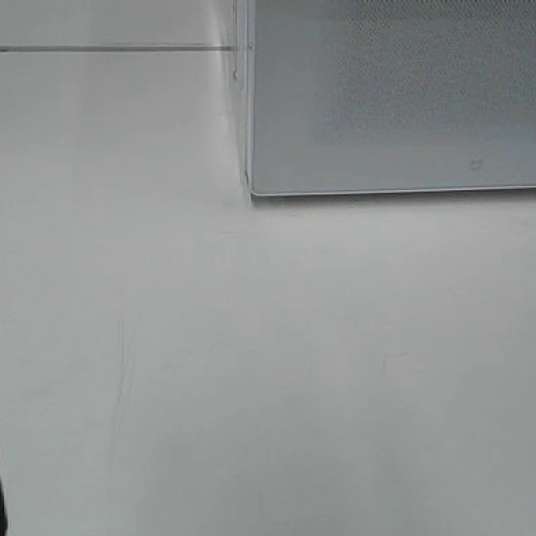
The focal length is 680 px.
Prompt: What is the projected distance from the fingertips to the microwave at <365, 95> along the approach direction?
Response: 0.40 m.

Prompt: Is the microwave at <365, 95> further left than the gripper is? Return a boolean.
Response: False

